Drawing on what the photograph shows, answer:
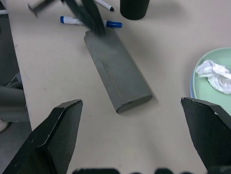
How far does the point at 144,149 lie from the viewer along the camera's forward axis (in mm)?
203

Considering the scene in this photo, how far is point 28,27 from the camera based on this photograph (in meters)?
0.304

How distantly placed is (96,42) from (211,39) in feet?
0.773

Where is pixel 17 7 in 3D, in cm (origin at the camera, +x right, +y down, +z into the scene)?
(-22.1, -17.8, 33.3)

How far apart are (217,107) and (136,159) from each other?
150mm

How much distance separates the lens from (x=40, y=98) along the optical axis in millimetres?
231

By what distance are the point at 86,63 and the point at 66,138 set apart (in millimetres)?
205

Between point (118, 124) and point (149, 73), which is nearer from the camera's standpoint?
point (118, 124)

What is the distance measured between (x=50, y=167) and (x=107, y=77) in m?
0.172

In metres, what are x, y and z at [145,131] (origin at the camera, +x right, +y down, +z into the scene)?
(0.043, 0.063, 0.214)

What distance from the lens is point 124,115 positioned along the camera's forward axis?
0.733ft

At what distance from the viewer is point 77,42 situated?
28.8cm

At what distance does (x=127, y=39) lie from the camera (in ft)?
0.966

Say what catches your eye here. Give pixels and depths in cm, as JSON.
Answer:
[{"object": "blue-capped marker", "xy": [114, 24], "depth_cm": 30.0}, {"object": "black-capped marker", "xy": [102, 3], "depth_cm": 33.7}]

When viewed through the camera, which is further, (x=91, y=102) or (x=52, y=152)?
(x=91, y=102)

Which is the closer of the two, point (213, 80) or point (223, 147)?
point (223, 147)

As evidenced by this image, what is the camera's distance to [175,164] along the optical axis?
0.194 m

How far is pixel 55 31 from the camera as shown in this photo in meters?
0.301
